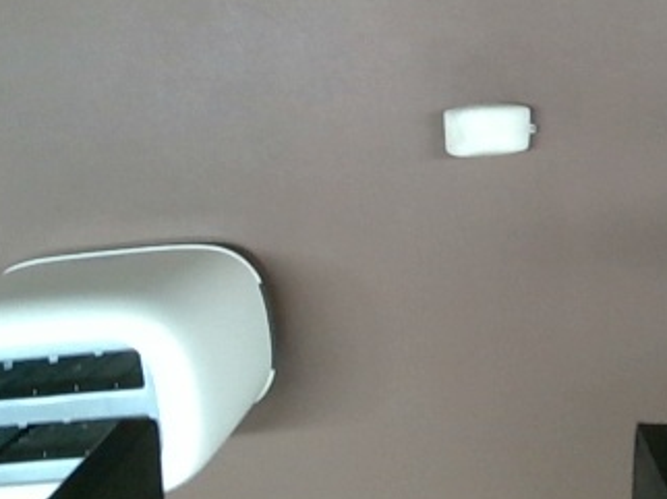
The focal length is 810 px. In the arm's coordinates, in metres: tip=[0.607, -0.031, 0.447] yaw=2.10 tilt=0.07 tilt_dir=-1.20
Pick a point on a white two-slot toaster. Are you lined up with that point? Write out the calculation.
White two-slot toaster: pixel (69, 369)
Where the gripper would land: (475, 204)
Gap right in the picture ≈ -0.255 m
Gap up in the picture ≈ -0.088 m
Picture right, in the arm's axes = (cos(yaw), sin(yaw)) = (cos(2.10), sin(2.10)) = (-0.505, 0.863)
Picture up, in the arm's axes = (-sin(yaw), cos(yaw)) = (-0.863, -0.505)
Move = gap right × picture right + gap up × picture up = -0.255 × (-0.505, 0.863) + (-0.088) × (-0.863, -0.505) = (0.205, -0.176) m
Goal = tip + move = (0.607, -0.031) + (0.205, -0.176) = (0.812, -0.207) m
Length of the move = √(0.205² + (-0.176)²) = 0.270 m
Lined up (within 0.02 m)? 0.270 ≥ 0.02, so no
